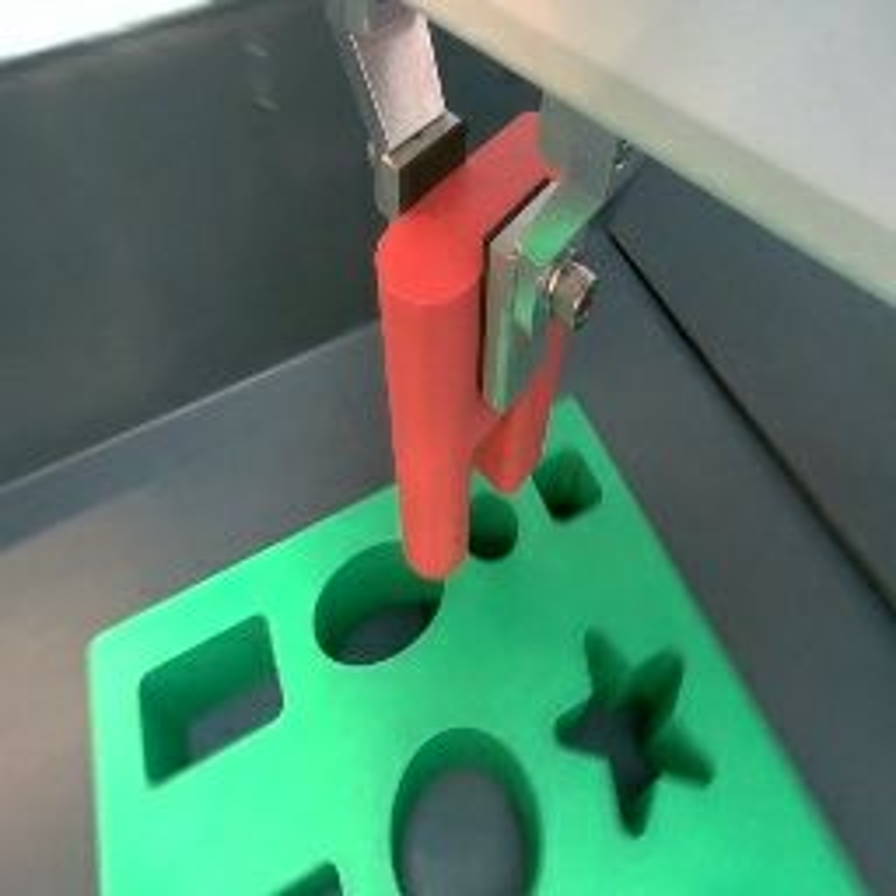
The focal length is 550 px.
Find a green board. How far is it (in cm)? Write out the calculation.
Position in the image: (565, 610)
Endpoints: (92, 649), (719, 649)
Size in pixels = 719 - 92 = 627 px
True size ≈ 25.0 cm
Distance = focal length × true size / size in pixels = 550 × 25.0 / 627 = 21.9 cm
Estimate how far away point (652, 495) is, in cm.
30.2
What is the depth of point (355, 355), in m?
0.354
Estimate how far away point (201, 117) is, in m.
0.274
